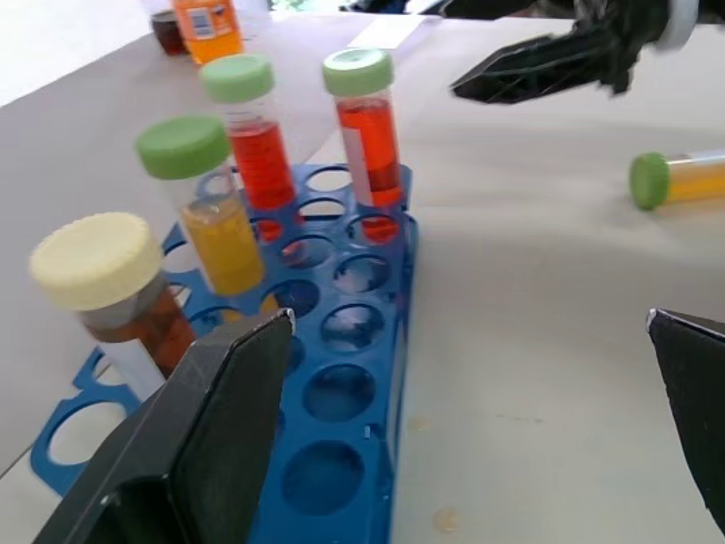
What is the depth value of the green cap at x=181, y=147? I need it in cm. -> 20.7cm.
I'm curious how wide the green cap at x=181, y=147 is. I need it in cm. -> Something like 3.5cm.
